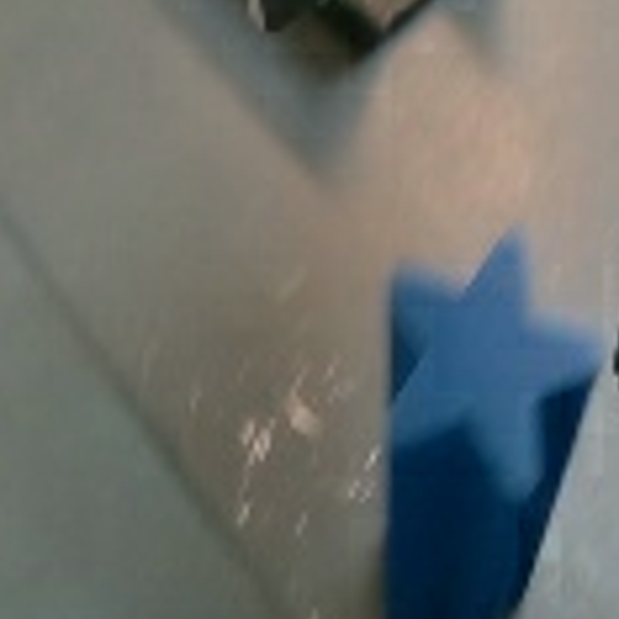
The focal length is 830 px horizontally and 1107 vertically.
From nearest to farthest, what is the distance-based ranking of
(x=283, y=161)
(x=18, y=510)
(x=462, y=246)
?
(x=18, y=510) < (x=462, y=246) < (x=283, y=161)

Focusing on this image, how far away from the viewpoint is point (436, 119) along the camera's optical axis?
12.39 inches

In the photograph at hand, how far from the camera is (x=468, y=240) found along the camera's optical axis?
290 millimetres

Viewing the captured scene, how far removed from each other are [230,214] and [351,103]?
59 mm

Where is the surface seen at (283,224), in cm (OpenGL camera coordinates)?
(-0.9, 2.3, -29.9)

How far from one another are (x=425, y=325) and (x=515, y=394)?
0.02 meters

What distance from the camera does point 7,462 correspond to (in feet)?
0.72

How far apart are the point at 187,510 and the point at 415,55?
6.57 inches

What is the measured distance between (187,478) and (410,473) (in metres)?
0.12

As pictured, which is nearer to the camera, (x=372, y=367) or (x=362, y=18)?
(x=372, y=367)

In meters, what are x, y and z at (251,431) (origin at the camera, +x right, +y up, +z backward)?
(-0.018, -0.029, -0.266)

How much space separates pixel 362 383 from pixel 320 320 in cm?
2.3

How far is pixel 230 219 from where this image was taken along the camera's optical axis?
0.991 ft

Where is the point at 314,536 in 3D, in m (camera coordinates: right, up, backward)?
(0.002, -0.051, -0.249)

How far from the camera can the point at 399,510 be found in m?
0.17

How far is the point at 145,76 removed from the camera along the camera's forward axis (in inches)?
13.17

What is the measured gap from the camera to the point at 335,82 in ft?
1.07

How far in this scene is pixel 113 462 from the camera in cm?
23.9

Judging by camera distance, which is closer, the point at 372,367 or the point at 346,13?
the point at 372,367

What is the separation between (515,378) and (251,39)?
0.22m

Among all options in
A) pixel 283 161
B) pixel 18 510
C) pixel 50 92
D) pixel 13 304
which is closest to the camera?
pixel 18 510

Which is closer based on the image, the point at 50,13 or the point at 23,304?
the point at 23,304

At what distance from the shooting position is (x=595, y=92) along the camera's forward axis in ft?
1.03
